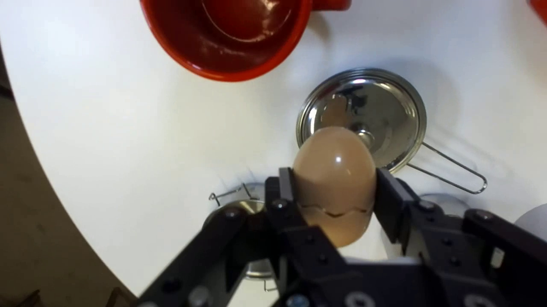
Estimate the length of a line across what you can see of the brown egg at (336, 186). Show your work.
Physical span ≈ 6.0 cm
Edges: (327, 127), (345, 244)
Span in the image = √((345 − 327)² + (244 − 127)²) = 118 px
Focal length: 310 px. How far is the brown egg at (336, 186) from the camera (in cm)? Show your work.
Distance from the camera = focal length × physical span ÷ span in the image = 310 × 6.0 ÷ 118 = 15.8 cm
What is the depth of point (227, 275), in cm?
11.2
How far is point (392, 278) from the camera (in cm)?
9.1
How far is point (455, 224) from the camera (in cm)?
12.0
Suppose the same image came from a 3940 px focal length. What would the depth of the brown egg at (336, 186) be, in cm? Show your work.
Distance from the camera = focal length × physical span ÷ span in the image = 3940 × 6.0 ÷ 118 = 200.3 cm
